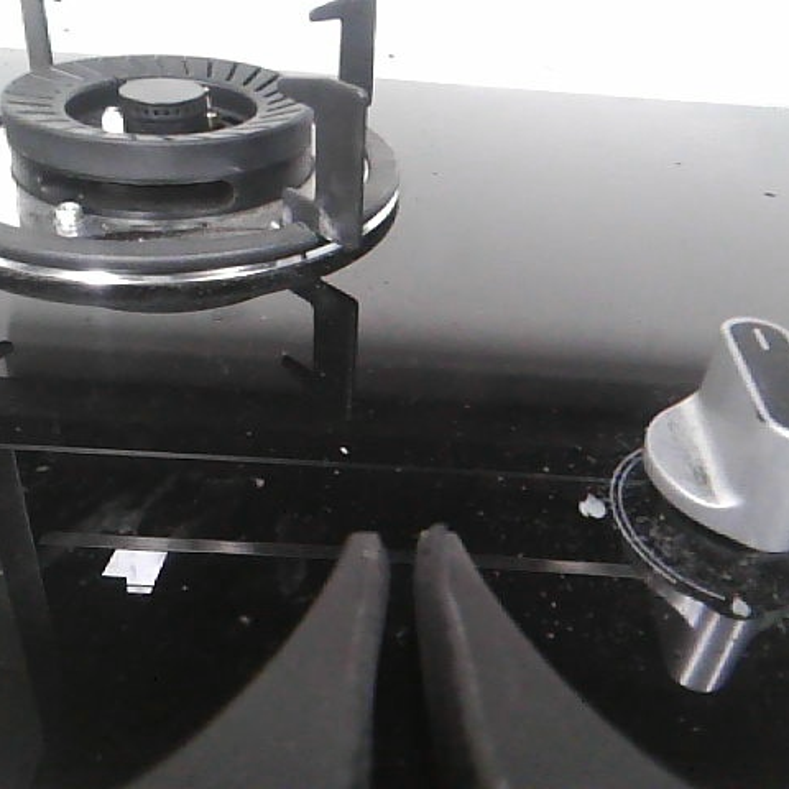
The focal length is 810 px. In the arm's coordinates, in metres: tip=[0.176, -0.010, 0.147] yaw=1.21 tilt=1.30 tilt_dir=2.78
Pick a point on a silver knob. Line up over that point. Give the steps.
Silver knob: pixel (742, 456)
Going straight down, the gripper lands at: (388, 745)
Offset right in the image ≈ 0.070 m
Offset up in the image ≈ 0.048 m
Image right, in the arm's axes = (cos(yaw), sin(yaw)) = (cos(1.21), sin(1.21)) = (0.353, 0.936)
Image up, in the arm's axes = (-sin(yaw), cos(yaw)) = (-0.936, 0.353)
Move = offset right × image right + offset up × image up = 0.070 × (0.353, 0.936) + 0.048 × (-0.936, 0.353) = (-0.020, 0.082) m
Goal = tip + move = (0.176, -0.010) + (-0.020, 0.082) = (0.156, 0.072) m
Length of the move = √((-0.020)² + 0.082²) = 0.084 m
Lined up before the move (within 0.02 m)? 0.084 ≥ 0.02, so no
